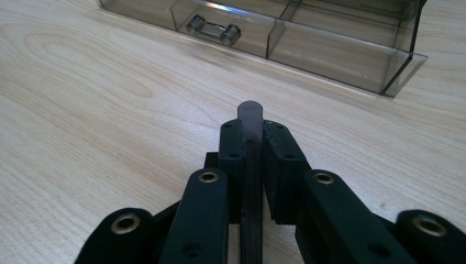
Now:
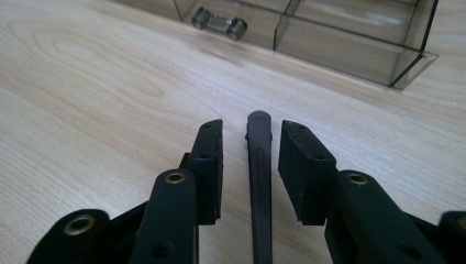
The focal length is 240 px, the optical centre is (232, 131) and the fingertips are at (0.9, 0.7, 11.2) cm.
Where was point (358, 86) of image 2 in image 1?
[351, 93]
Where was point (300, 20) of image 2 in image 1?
[296, 24]
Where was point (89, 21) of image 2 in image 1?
[84, 28]
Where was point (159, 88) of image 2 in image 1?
[149, 89]
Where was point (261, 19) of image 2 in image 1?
[254, 26]
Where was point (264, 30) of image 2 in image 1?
[257, 41]
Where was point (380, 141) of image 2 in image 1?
[375, 144]
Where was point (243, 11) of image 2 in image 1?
[237, 19]
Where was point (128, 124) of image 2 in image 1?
[111, 123]
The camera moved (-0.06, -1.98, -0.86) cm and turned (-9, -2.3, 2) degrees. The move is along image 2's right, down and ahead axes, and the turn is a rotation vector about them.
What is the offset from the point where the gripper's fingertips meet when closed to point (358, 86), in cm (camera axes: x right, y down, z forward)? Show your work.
Same point in image 1: (351, 93)
Lens distortion: small
Without the rotation = (351, 93) rotated by (9, 2.3, -2) degrees = (366, 47)
Disparity in y = 47 - 86 = -39 px
Pixels from centre = 47 - 131 = -84 px
Depth = (focal length * move down - pixels from centre * move ahead) / disparity = (240 * (-1.98) - (-84) * (-0.86)) / (-39) = (-475.2 - 72.24) / (-39) = -547.44 / (-39) = 14.0 cm
Right of the camera = (x - centre x) * depth / focal length = (358 - 232) * 14.0 / 240 = 7.3 cm
Down from the camera = (y - centre y) * depth / focal length = (86 - 131) * 14.0 / 240 = -2.6 cm
From the fingertips = (right, down, depth) - fingertips = (7.3, -2.6, 14.0) - (0.9, 0.7, 11.2) = (6.4, -3.3, 2.8) cm
Between the fingers? no
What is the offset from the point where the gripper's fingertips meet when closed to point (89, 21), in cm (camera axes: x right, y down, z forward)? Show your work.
Same point in image 1: (84, 28)
Lens distortion: small
Without the rotation = (84, 28) rotated by (9, 2.3, -2) degrees = (81, -11)
Disparity in y = -11 - 21 = -32 px
Pixels from centre = -11 - 131 = -142 px
Depth = (focal length * move down - pixels from centre * move ahead) / disparity = (240 * (-1.98) - (-142) * (-0.86)) / (-32) = (-475.2 - 122.12) / (-32) = -597.32 / (-32) = 18.7 cm
Right of the camera: about -11.3 cm
Down from the camera: about -8.7 cm
From the fingertips = (right, down, depth) - fingertips = (-11.3, -8.7, 18.7) - (0.9, 0.7, 11.2) = (-12.2, -9.4, 7.5) cm
Between the fingers? no
